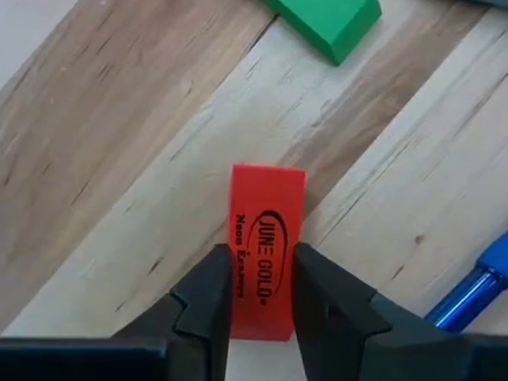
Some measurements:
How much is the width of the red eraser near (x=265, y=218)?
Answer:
0.016 metres
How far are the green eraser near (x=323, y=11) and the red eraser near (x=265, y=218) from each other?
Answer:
0.054 metres
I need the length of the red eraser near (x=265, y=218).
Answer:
0.045 metres
